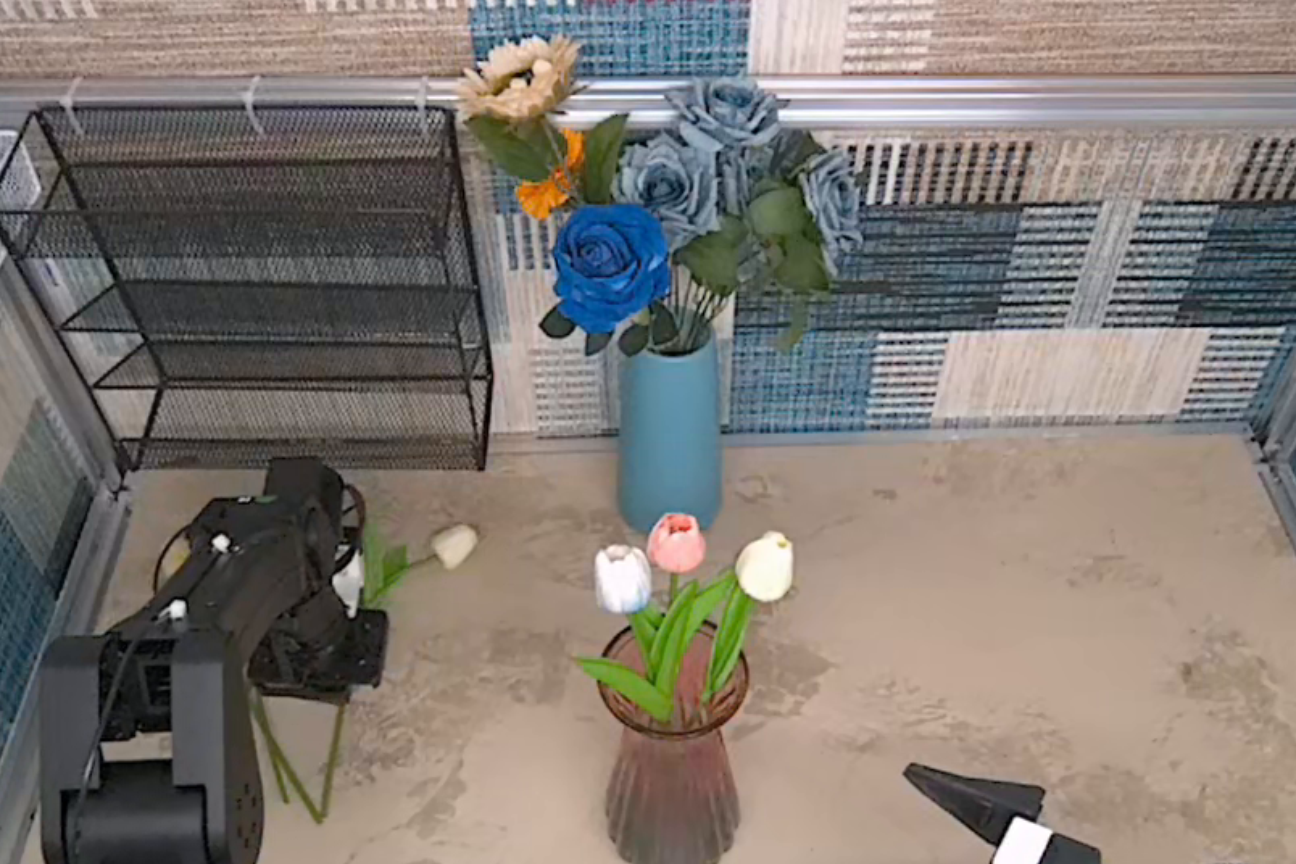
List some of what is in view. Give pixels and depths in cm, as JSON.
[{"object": "teal ceramic vase", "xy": [671, 426], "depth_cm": 106.8}, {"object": "orange marigold flower", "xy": [540, 199], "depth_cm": 96.0}, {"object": "dark blue rose", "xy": [614, 261], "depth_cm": 71.7}, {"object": "dark red glass vase", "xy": [672, 814], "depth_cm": 87.0}, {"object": "cream sunflower", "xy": [518, 83], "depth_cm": 86.9}, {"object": "black wire shelf rack", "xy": [234, 289], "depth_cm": 112.8}]
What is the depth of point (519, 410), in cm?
124.4
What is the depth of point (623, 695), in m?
0.806
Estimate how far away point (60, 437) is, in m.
1.191
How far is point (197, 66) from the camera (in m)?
0.957
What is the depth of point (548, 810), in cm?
97.4
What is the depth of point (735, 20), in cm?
94.6
